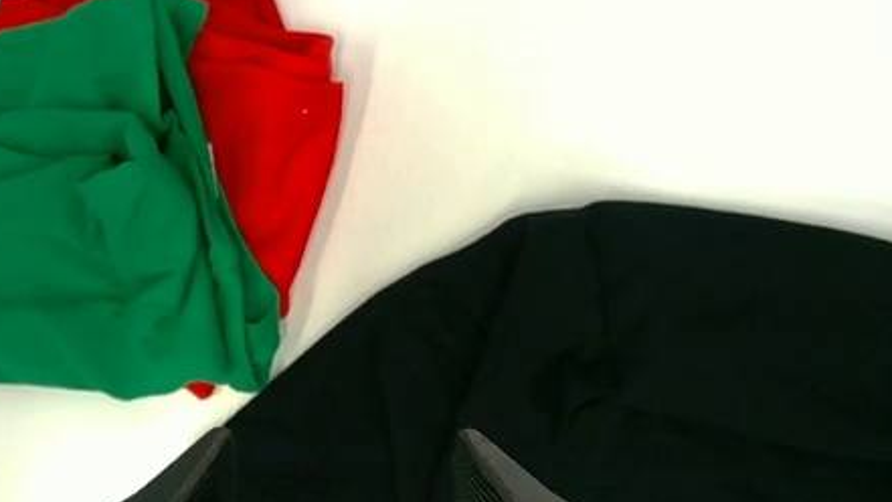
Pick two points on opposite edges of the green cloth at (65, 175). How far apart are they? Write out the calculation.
True size ≈ 21.3 cm
Edge pixels: (29, 26), (121, 398)
Size in pixels = √((121 - 29)² + (398 - 26)²) = 383 px
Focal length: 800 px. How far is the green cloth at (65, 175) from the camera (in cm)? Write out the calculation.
Distance = focal length × true size / size in pixels = 800 × 21.3 / 383 = 44.5 cm
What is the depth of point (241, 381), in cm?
45.9
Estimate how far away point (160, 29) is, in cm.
40.2
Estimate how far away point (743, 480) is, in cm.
41.4
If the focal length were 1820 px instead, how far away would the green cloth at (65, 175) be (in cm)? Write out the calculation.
Distance = focal length × true size / size in pixels = 1820 × 21.3 / 383 = 101.2 cm
